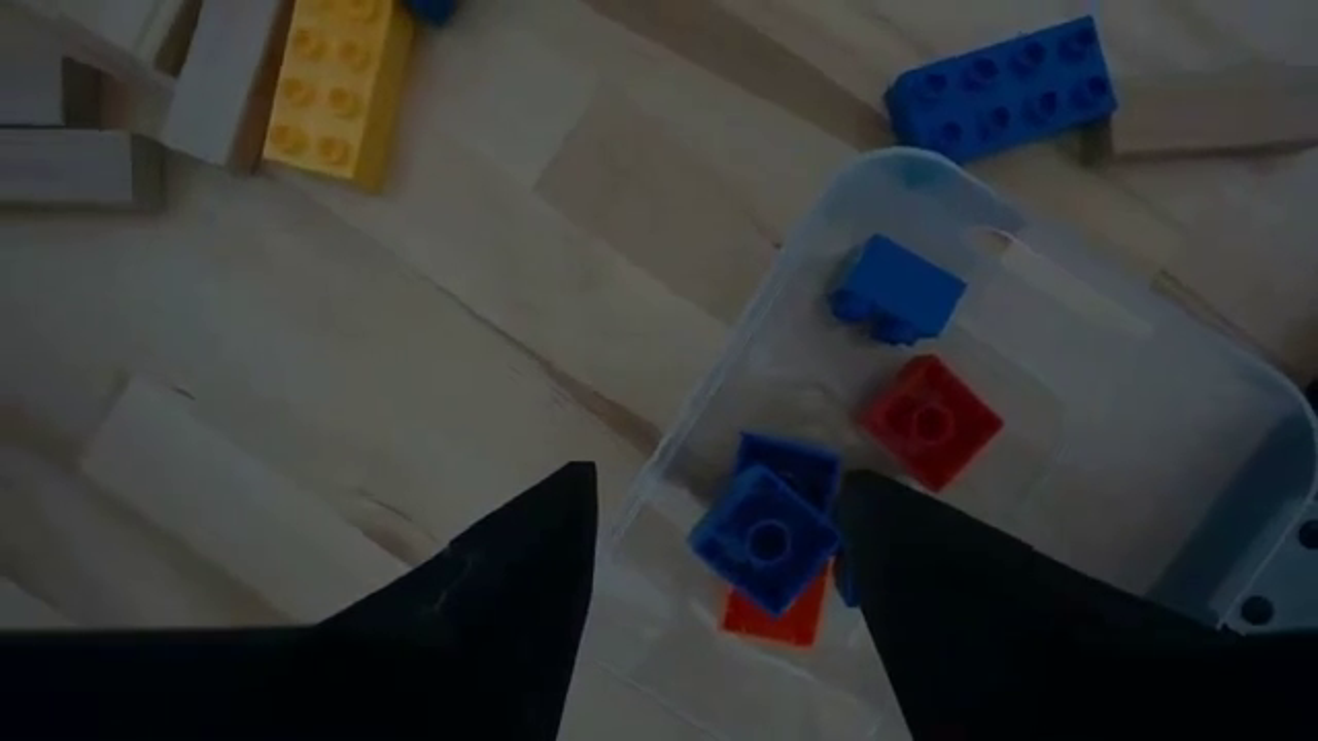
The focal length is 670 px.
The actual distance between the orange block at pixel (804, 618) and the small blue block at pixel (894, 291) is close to 10.9 cm.
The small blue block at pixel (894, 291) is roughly 3.4 cm across.
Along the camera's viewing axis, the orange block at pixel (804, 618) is 21.9 cm out.
